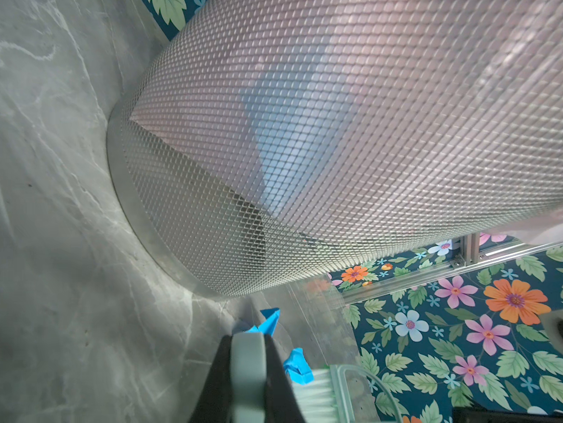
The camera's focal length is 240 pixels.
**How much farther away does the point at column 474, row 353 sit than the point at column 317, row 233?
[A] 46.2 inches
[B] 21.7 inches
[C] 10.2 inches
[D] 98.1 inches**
B

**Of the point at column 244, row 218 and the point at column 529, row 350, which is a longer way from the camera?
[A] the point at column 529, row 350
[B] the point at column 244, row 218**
A

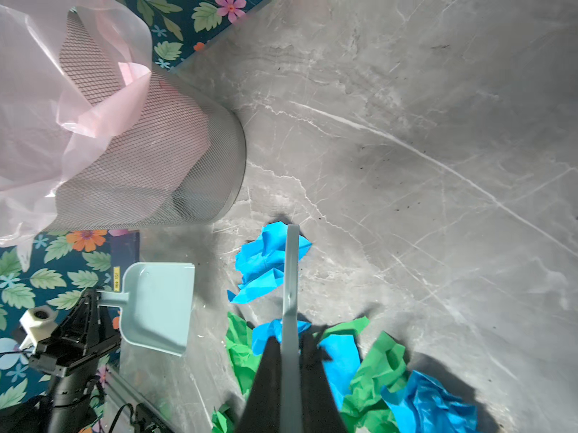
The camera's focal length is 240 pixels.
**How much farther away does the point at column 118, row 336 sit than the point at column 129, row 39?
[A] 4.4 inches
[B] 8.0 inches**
B

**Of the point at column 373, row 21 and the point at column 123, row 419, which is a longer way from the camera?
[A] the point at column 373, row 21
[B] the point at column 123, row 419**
B

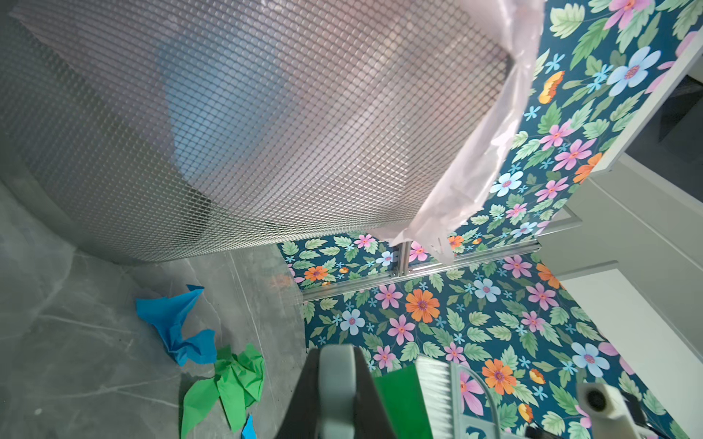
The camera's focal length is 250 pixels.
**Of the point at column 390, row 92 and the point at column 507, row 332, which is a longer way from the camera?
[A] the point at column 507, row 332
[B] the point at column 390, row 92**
A

